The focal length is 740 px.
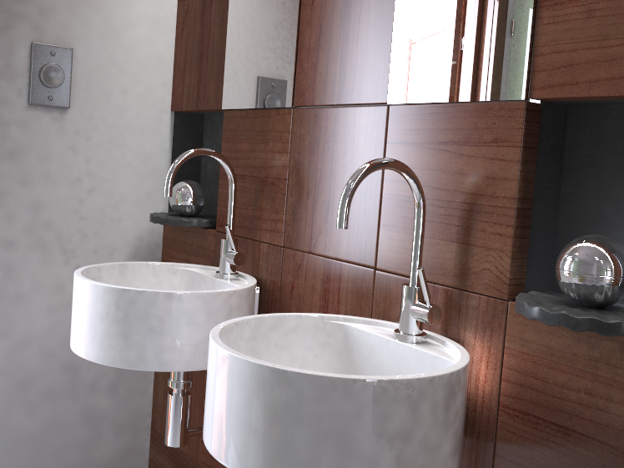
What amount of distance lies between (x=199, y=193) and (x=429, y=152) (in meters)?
0.86

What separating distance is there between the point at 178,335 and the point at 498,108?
0.78 meters

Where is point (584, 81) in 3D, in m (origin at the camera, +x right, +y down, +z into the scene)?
(0.40, -0.22, 1.08)

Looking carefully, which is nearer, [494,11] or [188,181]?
[494,11]

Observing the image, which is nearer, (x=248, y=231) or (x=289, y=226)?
(x=289, y=226)

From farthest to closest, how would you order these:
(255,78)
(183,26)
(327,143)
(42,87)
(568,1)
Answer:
1. (183,26)
2. (42,87)
3. (255,78)
4. (327,143)
5. (568,1)

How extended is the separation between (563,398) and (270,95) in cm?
96

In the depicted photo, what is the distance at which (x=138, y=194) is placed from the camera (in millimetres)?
2135

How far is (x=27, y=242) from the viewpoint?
196 cm

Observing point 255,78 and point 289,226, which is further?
point 255,78

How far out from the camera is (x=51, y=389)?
6.73ft

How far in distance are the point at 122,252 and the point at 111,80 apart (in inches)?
19.3

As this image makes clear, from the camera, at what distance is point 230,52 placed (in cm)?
188

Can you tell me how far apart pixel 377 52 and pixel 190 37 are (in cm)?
81

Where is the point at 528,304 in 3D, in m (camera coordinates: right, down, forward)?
(0.30, 0.10, 1.04)

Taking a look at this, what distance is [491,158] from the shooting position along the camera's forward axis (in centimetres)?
122

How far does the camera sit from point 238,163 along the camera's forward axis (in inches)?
73.0

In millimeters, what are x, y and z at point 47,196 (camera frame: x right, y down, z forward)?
(-714, -101, 1978)

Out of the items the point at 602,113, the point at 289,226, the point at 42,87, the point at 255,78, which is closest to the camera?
the point at 602,113

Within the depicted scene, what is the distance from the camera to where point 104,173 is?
2.06 m

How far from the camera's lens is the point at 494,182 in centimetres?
121

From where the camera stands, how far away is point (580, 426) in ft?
3.58

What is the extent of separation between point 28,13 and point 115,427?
119 centimetres
